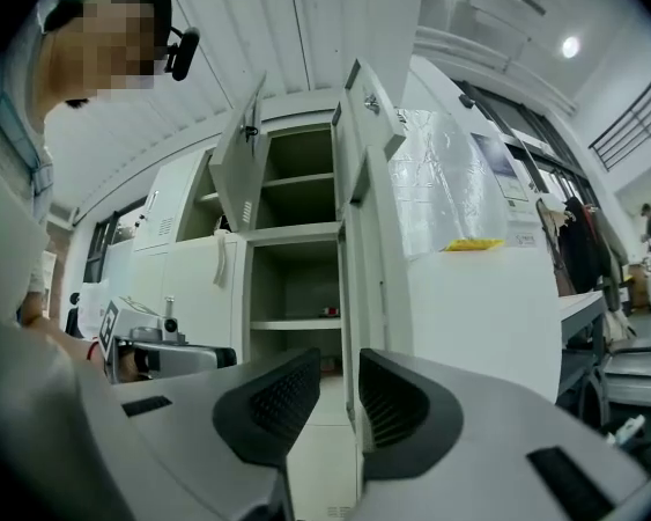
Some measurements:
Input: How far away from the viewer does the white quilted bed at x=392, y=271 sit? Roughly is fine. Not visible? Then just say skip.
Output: skip
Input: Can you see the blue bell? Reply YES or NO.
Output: NO.
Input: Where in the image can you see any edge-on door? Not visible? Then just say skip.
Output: x=365, y=195
